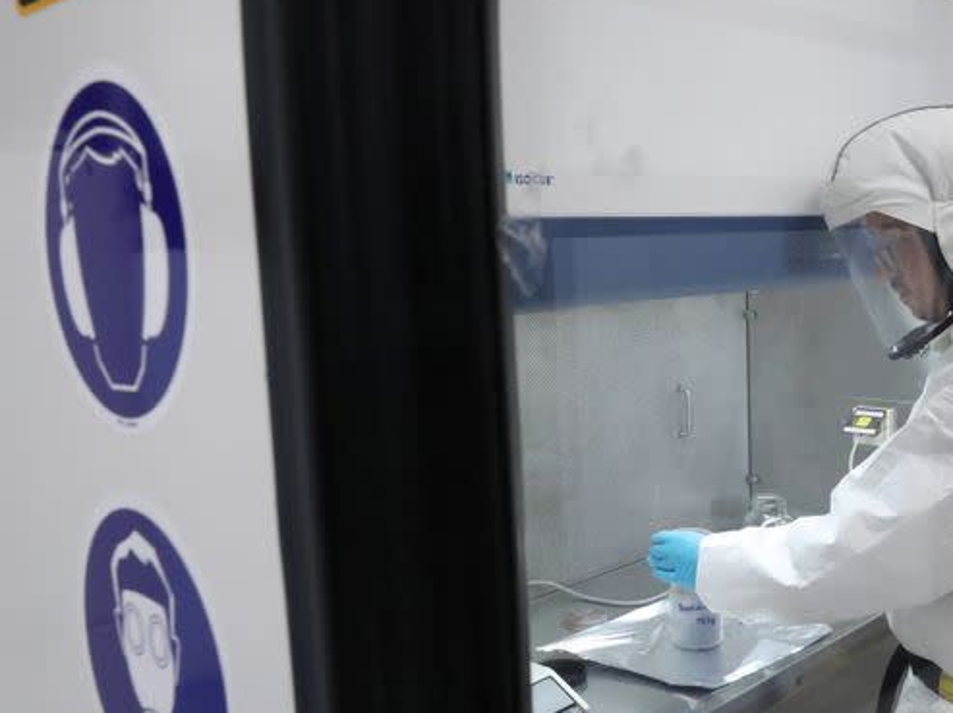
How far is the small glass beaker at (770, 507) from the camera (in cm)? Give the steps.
Opposite edges: (745, 515), (790, 515)
Real size: about 8.6 cm
Apparent size = 790 - 745 = 45 px
Focal length: about 930 px
Depth = focal length * real size / apparent size = 930 * 8.6 / 45 = 177.7 cm
